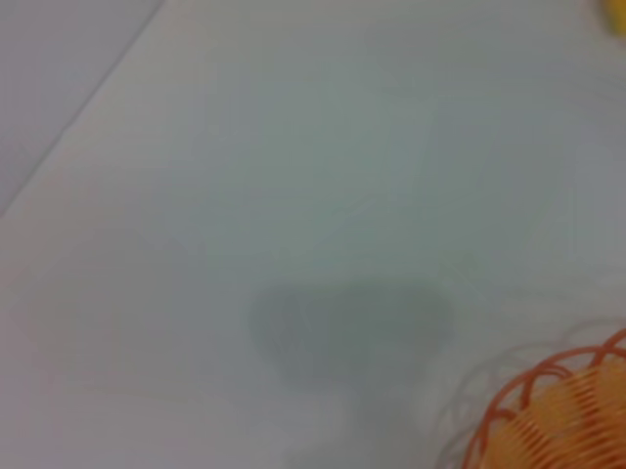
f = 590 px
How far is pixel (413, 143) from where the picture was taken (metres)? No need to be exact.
Its depth is about 0.40m.
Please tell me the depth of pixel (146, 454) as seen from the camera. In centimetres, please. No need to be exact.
Roughly 31cm from the viewpoint.
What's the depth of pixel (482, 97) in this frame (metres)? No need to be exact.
The depth is 0.41m.
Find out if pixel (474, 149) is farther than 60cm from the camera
No.
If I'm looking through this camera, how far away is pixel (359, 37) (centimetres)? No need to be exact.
47cm, roughly.
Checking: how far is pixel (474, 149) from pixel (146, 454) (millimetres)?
268mm or so.
